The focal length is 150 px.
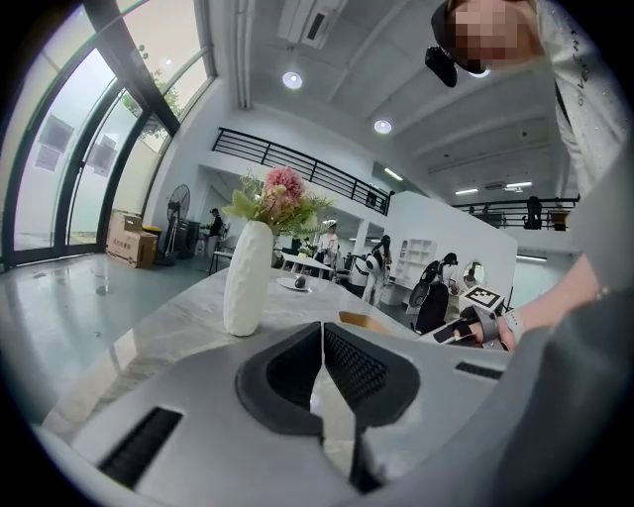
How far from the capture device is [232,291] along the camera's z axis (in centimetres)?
21.7

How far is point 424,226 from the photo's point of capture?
11.605ft

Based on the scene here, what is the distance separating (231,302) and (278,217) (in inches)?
6.44

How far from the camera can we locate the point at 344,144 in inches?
176.49

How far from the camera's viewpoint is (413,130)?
13.301 feet

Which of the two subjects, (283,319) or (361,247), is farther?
(361,247)

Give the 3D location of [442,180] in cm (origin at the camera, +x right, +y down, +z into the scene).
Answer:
(627.1, -358.0, 588.8)

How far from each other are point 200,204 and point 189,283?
3354 millimetres

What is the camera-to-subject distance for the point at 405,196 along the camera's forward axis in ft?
14.233

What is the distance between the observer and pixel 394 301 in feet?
12.004

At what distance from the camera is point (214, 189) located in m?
4.491

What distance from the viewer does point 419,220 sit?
12.163 ft

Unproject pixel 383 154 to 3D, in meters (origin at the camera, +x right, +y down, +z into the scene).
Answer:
(2.488, -3.676, 4.866)

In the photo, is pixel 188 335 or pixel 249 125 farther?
pixel 249 125

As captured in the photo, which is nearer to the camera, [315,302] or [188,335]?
[188,335]

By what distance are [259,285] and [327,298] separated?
1.437ft

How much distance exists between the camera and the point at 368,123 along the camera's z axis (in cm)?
448.6

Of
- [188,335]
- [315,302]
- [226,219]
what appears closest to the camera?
[188,335]

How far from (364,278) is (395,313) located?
1215 millimetres

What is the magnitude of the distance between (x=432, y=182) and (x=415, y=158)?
152.6 centimetres

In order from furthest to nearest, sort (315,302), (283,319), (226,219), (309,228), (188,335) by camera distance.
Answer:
(226,219)
(315,302)
(283,319)
(309,228)
(188,335)

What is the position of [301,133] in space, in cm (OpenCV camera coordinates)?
(-53.0, -370.6, 396.2)

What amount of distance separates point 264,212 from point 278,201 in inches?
1.31
